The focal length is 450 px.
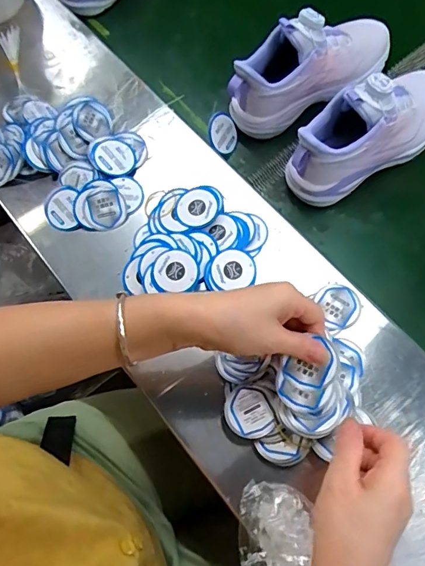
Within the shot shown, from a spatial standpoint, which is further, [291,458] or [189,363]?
[189,363]

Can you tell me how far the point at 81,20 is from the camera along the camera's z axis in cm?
64.4

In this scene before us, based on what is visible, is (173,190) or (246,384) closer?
(246,384)

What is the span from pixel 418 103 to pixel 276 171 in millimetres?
172

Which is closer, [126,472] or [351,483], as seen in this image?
[351,483]

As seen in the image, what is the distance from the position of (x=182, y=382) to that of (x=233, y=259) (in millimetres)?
157

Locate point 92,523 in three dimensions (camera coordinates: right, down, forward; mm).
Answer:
(-88, 176, 321)

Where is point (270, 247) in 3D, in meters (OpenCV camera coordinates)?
(0.063, -0.037, 0.489)

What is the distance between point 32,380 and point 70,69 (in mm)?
427

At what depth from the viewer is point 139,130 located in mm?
553

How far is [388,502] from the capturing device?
0.285 metres

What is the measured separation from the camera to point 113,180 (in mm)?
516

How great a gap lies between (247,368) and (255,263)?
117 mm

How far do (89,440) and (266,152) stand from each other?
412 millimetres

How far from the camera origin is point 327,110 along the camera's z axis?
48.7 centimetres

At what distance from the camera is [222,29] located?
2.220 feet

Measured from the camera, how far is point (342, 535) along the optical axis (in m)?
0.278

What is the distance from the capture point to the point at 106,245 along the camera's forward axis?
0.504m

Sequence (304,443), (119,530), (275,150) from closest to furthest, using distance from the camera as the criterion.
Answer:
(119,530) < (304,443) < (275,150)

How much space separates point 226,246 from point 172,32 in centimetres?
36.4

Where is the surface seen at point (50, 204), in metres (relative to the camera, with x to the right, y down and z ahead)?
(-0.182, -0.087, 0.509)

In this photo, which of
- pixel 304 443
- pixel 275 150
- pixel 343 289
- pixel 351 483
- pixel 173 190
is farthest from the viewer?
pixel 275 150

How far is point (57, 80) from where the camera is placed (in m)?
0.580
